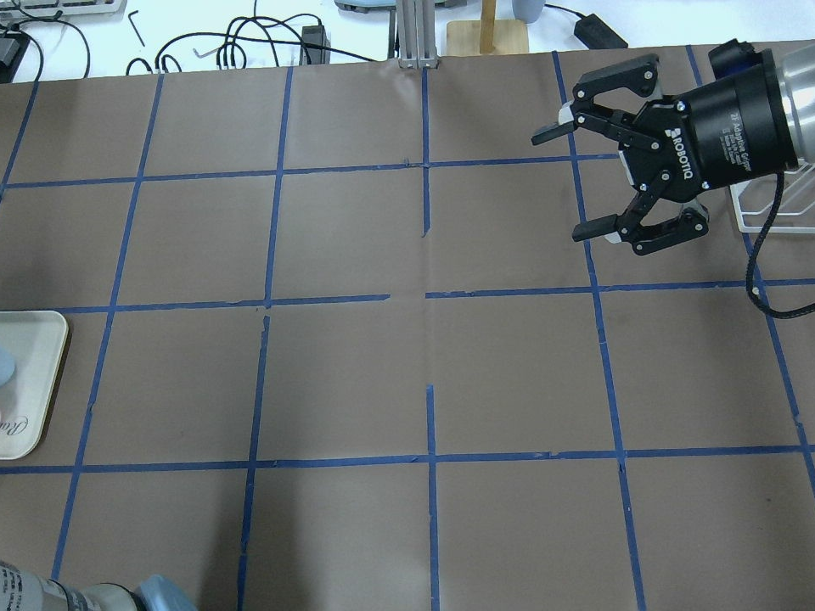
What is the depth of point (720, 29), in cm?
116.9
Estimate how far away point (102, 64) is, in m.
1.229
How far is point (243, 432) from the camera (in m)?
0.813
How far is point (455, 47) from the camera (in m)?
1.175
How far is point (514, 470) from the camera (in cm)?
77.0
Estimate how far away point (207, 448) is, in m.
0.803
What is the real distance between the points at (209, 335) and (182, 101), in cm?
47.4
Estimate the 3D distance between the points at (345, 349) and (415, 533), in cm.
27.1
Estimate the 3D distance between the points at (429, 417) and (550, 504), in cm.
19.1
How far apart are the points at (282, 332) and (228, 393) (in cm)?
11.4
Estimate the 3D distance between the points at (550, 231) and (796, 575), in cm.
54.4
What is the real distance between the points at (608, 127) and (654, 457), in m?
0.493
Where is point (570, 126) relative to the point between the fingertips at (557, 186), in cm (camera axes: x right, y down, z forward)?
-0.1, -3.8, -4.5
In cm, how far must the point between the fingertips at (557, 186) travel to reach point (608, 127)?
7.4
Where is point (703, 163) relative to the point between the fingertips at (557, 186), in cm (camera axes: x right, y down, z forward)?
7.8, 0.3, -9.5
